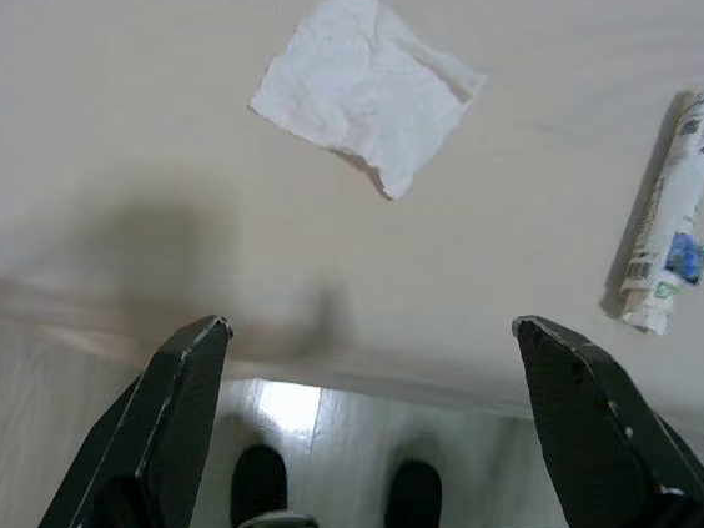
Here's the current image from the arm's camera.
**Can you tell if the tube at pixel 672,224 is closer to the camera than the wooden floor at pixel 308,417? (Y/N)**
Y

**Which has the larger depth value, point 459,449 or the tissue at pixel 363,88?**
That would be point 459,449.

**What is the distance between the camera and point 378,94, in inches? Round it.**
Roughly 10 in from the viewpoint.

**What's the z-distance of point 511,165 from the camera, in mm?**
It's about 274 mm away.

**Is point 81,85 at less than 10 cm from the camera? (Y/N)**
N

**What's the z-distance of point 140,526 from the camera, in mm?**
Roughly 68 mm.

